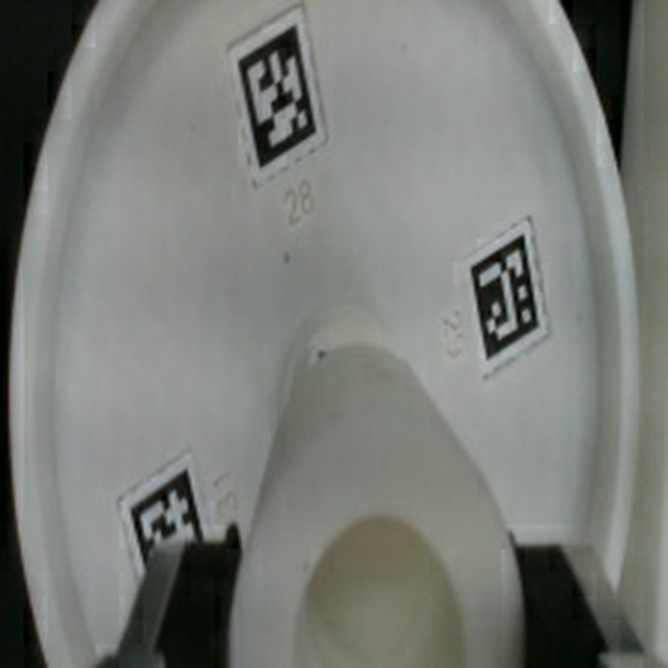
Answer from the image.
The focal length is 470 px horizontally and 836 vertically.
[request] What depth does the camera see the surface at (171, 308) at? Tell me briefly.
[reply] Looks like 15.5 centimetres.
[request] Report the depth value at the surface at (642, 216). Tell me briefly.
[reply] Roughly 16.2 centimetres.
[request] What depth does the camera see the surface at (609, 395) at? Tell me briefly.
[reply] Approximately 16.9 centimetres.
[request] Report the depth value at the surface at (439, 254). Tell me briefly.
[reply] About 16.5 centimetres from the camera.
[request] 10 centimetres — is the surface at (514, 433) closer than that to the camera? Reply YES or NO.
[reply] NO
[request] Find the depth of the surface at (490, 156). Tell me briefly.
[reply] 16.5 centimetres.
